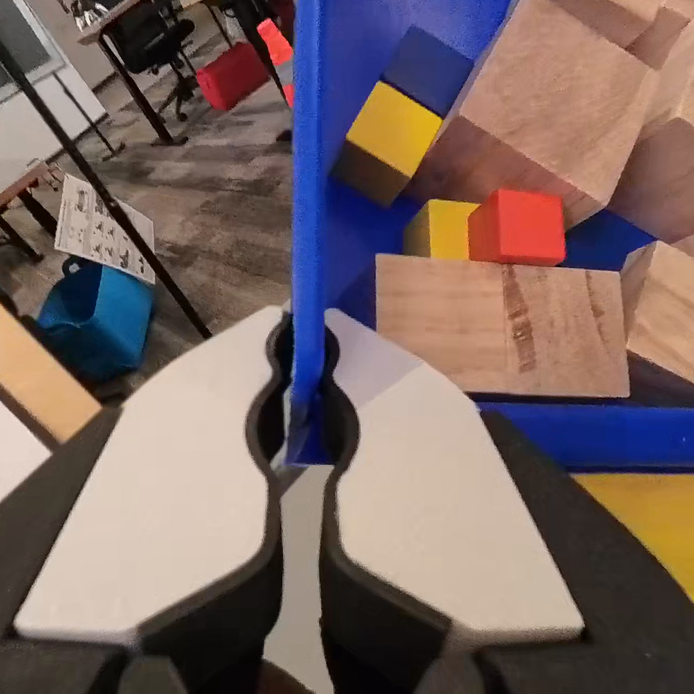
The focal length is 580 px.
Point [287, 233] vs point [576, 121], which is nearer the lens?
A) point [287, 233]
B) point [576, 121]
B

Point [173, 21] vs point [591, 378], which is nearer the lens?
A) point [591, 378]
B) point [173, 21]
A

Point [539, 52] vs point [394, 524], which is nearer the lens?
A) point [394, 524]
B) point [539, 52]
A

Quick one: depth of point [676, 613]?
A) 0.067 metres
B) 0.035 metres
A

